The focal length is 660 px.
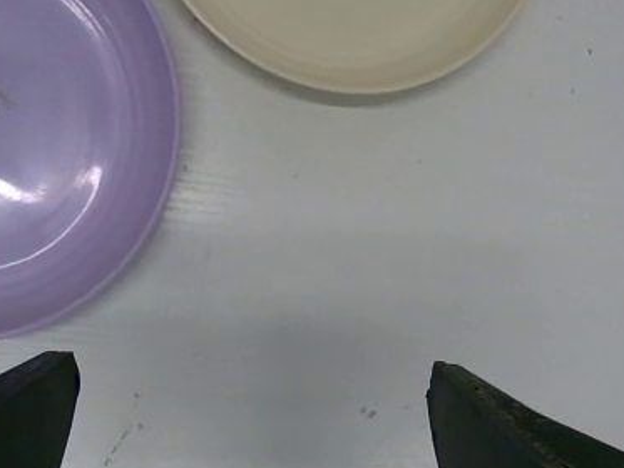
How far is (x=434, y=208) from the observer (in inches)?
13.36

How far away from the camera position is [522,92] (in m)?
0.350

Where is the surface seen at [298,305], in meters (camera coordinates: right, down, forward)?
(-0.007, 0.035, 0.324)

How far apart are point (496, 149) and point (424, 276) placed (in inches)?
2.95

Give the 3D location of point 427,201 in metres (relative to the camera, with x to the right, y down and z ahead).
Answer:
(0.058, -0.016, 0.339)

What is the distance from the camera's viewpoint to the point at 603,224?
14.21 inches

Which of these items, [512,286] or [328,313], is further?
[512,286]

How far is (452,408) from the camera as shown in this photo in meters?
0.127

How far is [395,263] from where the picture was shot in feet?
1.100

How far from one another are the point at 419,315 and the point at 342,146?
94 millimetres

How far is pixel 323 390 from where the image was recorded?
328mm

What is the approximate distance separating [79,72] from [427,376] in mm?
225

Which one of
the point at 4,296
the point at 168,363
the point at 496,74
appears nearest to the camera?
the point at 4,296

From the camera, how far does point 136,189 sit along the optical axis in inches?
11.70

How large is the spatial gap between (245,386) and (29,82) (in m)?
0.173

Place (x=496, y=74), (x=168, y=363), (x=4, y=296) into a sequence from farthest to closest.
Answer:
(x=496, y=74), (x=168, y=363), (x=4, y=296)

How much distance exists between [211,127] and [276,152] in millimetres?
33

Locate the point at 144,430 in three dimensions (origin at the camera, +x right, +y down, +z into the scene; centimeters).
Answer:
(-8.2, 9.6, 30.9)

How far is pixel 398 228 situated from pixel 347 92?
0.234 feet

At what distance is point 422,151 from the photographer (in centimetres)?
33.8

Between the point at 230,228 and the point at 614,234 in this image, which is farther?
the point at 614,234

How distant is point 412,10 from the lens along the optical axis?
336 millimetres

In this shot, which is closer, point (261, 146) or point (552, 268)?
point (261, 146)
